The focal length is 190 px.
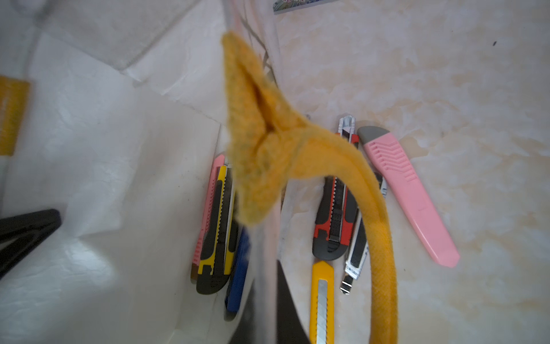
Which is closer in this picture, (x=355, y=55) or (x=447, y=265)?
(x=447, y=265)

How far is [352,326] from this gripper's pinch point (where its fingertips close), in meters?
0.188

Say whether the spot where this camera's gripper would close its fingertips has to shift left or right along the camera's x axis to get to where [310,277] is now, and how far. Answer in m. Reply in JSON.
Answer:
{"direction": "right", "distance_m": 0.049}

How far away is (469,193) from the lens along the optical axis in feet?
0.684

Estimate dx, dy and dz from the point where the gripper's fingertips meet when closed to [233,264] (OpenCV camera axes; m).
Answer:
(-0.045, 0.064, 0.142)

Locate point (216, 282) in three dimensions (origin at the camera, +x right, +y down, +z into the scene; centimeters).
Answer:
(-6.1, 12.8, 22.6)

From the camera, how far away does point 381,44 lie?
0.257m

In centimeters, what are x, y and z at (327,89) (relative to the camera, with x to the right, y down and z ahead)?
(8.1, -9.7, 26.3)

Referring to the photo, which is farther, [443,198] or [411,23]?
[411,23]

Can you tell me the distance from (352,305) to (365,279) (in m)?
0.031

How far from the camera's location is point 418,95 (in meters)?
0.236

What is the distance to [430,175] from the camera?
22.0 centimetres

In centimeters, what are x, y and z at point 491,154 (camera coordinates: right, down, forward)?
(24.4, -1.1, 21.0)

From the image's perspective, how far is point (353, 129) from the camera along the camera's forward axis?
9.51 inches

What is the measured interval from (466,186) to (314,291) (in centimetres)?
20.0

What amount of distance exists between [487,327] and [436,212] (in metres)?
0.107

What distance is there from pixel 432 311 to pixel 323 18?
364mm

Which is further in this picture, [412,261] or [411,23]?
[411,23]

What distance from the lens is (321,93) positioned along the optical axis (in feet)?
0.867

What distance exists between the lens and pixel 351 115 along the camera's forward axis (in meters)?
0.250

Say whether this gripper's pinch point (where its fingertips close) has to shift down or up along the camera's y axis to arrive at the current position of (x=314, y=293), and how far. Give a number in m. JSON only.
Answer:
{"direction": "down", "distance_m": 0.086}

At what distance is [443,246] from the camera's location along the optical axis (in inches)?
7.87

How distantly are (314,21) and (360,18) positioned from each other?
0.063 metres

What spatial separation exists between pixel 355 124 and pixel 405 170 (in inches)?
2.97

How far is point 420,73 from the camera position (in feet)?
0.786
